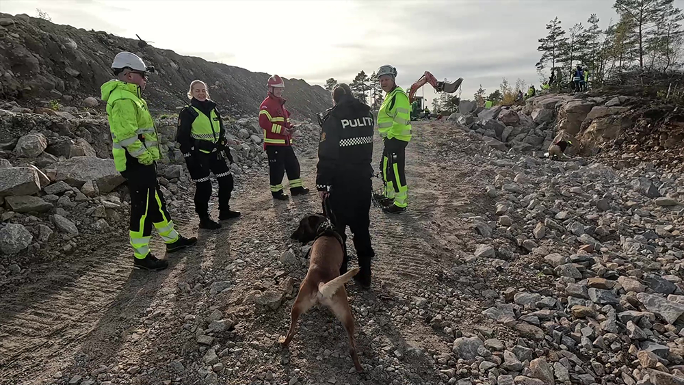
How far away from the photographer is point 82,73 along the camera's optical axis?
14.7m

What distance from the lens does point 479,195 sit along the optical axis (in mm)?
6949

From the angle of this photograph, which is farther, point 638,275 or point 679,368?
point 638,275

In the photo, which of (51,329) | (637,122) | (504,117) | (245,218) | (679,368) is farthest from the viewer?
(504,117)

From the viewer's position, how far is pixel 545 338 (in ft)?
10.4

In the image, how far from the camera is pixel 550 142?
12.5 meters

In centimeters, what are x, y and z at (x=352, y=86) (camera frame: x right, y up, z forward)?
(181, 1807, 5828)

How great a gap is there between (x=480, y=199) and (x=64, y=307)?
6572 mm

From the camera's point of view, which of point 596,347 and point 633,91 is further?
point 633,91

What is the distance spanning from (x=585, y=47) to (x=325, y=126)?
40.0 m

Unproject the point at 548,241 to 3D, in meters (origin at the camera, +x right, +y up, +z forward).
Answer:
(3.04, -0.72, 5.03)

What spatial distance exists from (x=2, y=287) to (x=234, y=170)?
5.66m

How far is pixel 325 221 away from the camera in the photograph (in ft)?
12.2

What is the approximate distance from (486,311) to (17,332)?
4640mm

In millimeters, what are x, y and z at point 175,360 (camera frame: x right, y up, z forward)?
(-1436, -1444, 2947)

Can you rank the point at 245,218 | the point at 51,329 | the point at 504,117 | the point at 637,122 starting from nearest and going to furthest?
the point at 51,329
the point at 245,218
the point at 637,122
the point at 504,117

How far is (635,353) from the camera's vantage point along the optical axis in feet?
9.64

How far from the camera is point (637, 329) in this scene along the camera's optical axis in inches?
123

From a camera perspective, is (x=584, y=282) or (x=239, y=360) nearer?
(x=239, y=360)

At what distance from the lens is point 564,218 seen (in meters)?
5.84

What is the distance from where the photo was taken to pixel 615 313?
133 inches

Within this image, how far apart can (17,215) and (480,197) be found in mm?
7530

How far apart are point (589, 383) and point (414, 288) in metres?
1.72
